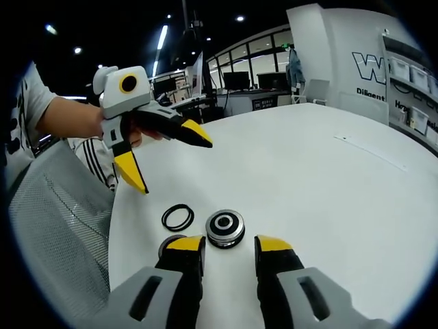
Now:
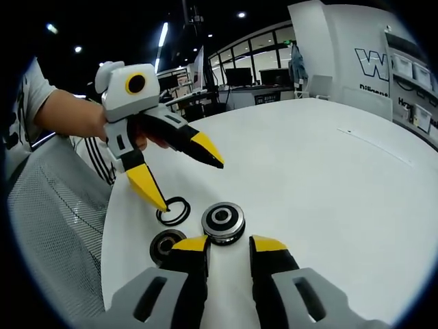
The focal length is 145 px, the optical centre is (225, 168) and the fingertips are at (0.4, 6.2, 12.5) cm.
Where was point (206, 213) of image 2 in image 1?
[209, 220]
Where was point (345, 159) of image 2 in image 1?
[340, 166]
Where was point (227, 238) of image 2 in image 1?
[229, 242]
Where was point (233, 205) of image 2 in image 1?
[233, 212]
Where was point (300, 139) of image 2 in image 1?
[296, 147]
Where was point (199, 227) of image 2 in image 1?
[203, 231]
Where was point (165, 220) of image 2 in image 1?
[171, 226]
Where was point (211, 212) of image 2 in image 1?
[214, 218]
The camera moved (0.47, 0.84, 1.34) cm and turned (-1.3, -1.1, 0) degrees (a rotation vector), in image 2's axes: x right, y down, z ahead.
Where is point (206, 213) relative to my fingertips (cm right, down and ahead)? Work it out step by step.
Same point in image 1: (209, 220)
Lens distortion: small
With the camera's turn undone = (209, 220) rotated by (1.3, 1.1, 0) degrees = (212, 216)
Shift in x = 212 - 206 = 6 px, too small to triangulate
Depth ≈ 14.0 cm
Right of the camera ≈ -1.9 cm
Down from the camera ≈ 4.6 cm
Offset = (right, down, depth) - fingertips = (-1.9, 4.6, 14.0) - (0.4, 6.2, 12.5) = (-2.3, -1.6, 1.5) cm
Between the fingers? maybe
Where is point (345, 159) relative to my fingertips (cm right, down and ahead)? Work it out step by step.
Same point in image 1: (340, 166)
Lens distortion: too large to triangulate
Depth ≈ 19.5 cm
Right of the camera ≈ 21.6 cm
Down from the camera ≈ -1.6 cm
Offset = (right, down, depth) - fingertips = (21.6, -1.6, 19.5) - (0.4, 6.2, 12.5) = (21.2, -7.8, 7.0) cm
Between the fingers? no
